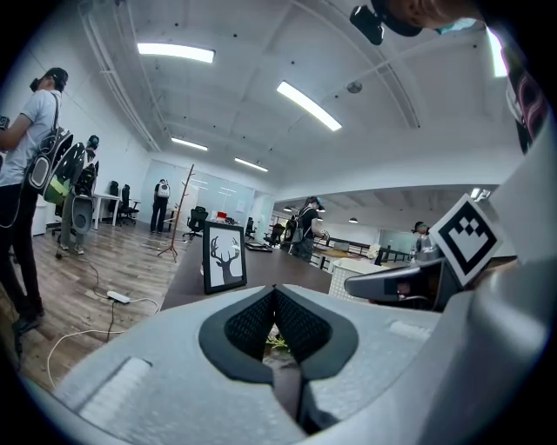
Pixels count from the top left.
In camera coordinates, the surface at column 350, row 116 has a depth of 213 centimetres.
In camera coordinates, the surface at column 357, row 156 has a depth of 267 centimetres.
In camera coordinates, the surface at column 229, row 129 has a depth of 361 centimetres.
